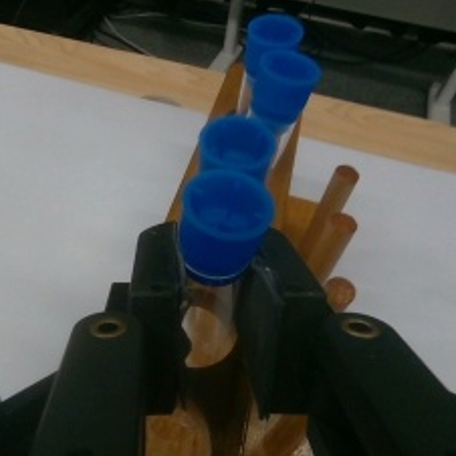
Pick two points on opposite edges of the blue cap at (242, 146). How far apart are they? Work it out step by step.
Actual size ≈ 1.3 cm
Edge pixels: (199, 139), (273, 152)
Size in the image = √((273 − 199)² + (152 − 139)²) = 75 px
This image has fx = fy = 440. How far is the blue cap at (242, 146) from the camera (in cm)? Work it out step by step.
Distance from the camera = focal length × actual size ÷ size in the image = 440 × 1.3 ÷ 75 = 7.6 cm
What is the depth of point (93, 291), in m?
0.216
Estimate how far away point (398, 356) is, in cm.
6.3
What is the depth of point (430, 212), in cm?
26.3
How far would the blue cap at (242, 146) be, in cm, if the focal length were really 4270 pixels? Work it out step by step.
Distance from the camera = focal length × actual size ÷ size in the image = 4270 × 1.3 ÷ 75 = 74.0 cm
